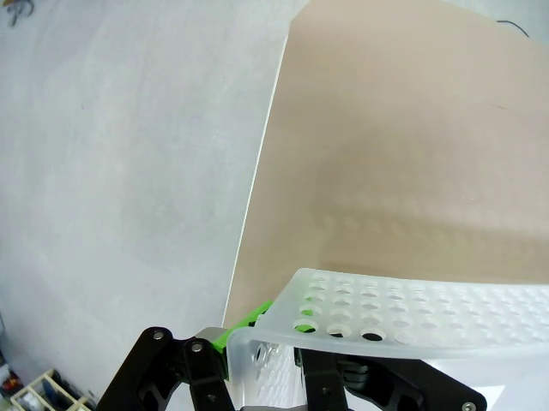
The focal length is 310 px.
Prompt: nearer the camera? the point at (248, 73) or the point at (492, 116)
Response: point at (492, 116)

Prompt: nearer the camera? the point at (509, 392) or the point at (244, 187)
Response: point at (509, 392)

Prompt: nearer the camera? the point at (133, 301) or the point at (309, 44)
Response: point at (309, 44)

